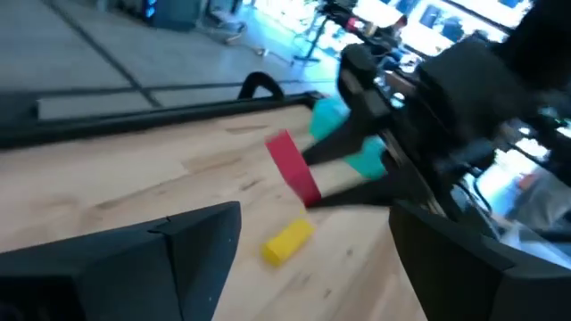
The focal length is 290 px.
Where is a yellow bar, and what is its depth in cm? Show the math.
Location: (285, 241)
Edges: (279, 231), (295, 251)
Span in pixels = √((295 - 279)² + (251 - 231)²) = 26 px
True span ≈ 2.8 cm
Distance from the camera = focal length · true span / span in pixels = 290 · 2.8 / 26 = 31.2 cm
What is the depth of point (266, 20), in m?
4.532
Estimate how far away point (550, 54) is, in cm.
16.8
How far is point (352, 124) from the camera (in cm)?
21.4
